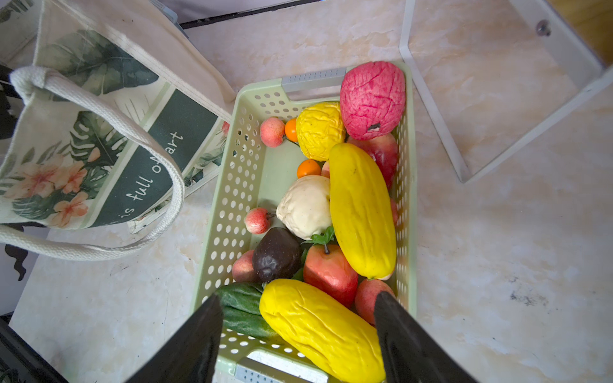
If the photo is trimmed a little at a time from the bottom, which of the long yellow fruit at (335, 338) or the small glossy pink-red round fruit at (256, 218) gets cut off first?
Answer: the long yellow fruit
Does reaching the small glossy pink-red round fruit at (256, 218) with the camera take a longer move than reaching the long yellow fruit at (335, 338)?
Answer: yes
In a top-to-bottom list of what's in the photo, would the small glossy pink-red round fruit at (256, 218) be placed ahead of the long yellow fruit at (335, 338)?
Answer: yes
